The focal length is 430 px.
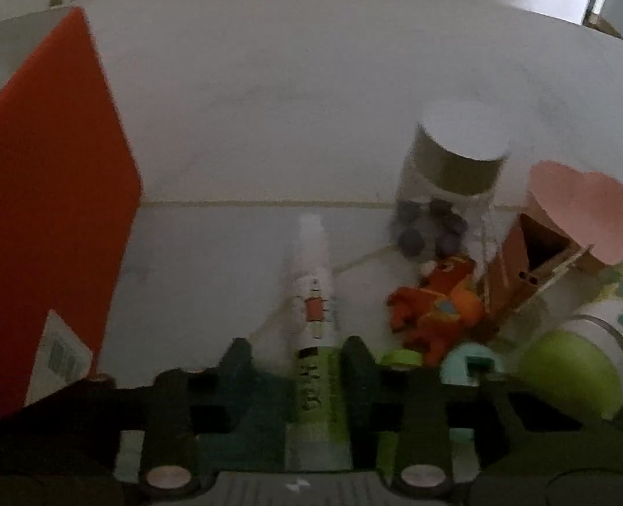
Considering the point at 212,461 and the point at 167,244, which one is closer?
the point at 212,461

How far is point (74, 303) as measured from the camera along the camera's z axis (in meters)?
0.146

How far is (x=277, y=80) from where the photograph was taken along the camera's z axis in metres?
0.276

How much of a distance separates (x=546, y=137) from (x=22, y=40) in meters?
0.306

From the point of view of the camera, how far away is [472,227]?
0.177m

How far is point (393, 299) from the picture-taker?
6.97 inches

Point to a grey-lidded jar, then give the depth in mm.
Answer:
(458, 172), 150 mm

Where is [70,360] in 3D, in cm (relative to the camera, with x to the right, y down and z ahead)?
(-8.9, 4.0, 14.0)

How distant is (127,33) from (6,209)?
29.6cm

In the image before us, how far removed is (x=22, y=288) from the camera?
0.112m

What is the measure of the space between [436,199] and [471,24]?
28.1 cm

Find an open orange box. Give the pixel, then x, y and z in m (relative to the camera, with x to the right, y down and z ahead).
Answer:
(29, 230), at (-0.089, -0.007, 0.116)

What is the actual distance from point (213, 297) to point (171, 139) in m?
0.111

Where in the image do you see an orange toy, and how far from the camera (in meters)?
[441,311], 0.162 meters

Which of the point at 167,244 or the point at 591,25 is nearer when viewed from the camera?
the point at 167,244

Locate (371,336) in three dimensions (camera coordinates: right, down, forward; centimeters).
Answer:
(2.5, 3.5, 17.6)

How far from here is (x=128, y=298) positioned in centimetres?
18.3

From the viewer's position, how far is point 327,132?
0.247m

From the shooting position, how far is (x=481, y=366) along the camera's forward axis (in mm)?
154

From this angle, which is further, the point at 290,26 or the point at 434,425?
the point at 290,26
